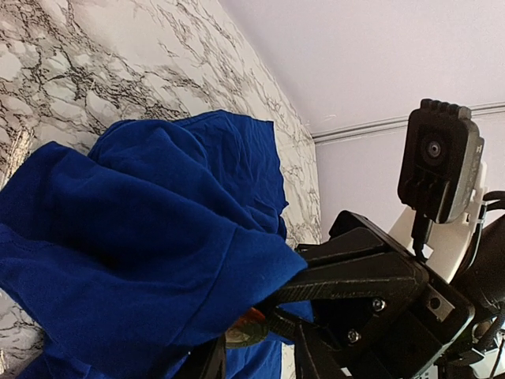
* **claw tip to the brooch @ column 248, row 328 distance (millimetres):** 6
